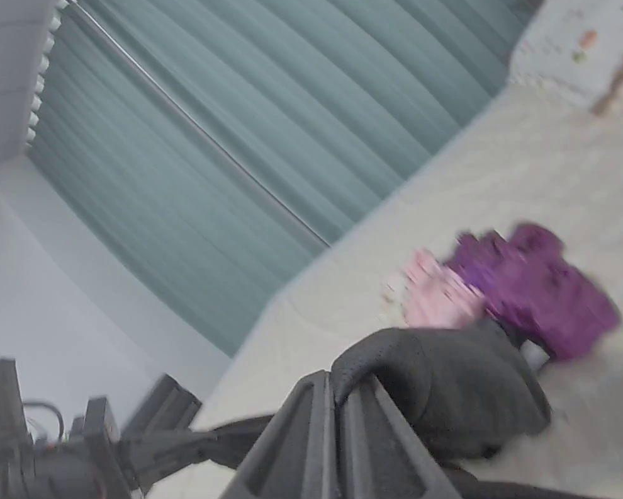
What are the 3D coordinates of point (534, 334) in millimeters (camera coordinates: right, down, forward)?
(226, 93, 291)

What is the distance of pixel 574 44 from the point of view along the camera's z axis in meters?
0.47

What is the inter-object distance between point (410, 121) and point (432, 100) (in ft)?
0.48

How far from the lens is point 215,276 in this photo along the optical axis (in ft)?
7.96

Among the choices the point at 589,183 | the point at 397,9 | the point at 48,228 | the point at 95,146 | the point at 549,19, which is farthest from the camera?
the point at 48,228

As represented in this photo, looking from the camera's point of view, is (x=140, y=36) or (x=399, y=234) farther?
(x=140, y=36)

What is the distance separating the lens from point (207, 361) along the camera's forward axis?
2786 millimetres

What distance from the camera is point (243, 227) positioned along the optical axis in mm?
2096

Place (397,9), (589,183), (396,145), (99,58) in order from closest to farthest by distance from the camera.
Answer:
(589,183) < (397,9) < (396,145) < (99,58)

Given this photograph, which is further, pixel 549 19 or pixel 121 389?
pixel 121 389

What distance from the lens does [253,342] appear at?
4.667ft

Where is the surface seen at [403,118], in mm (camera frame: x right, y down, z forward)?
(447, -628, 1454)

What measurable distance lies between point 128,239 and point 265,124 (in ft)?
5.40

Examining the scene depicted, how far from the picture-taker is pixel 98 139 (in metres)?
2.09

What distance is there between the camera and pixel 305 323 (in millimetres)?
1057

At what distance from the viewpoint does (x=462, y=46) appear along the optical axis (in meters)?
1.20

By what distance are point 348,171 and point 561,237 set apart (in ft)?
4.53

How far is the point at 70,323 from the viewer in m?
2.40

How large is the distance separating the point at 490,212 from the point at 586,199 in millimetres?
215

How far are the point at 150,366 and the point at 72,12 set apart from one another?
2.75 metres

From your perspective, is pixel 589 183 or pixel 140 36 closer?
pixel 589 183

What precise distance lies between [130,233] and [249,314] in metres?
1.17

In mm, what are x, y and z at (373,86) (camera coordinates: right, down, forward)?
(294, -770, 1414)
